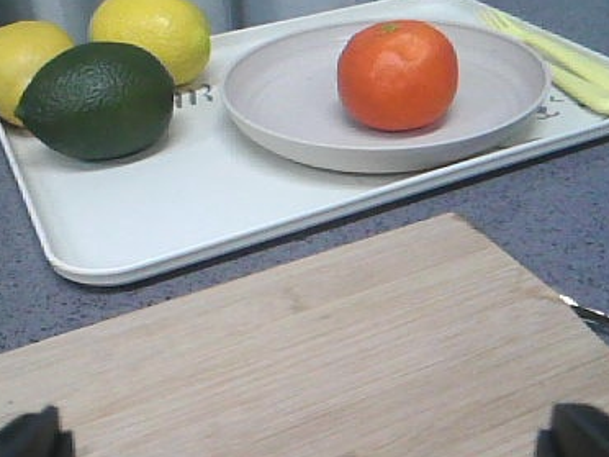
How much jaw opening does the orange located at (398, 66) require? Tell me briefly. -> 6.7 cm, roughly.
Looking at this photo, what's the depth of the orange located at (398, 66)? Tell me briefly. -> 44.0 cm, roughly.
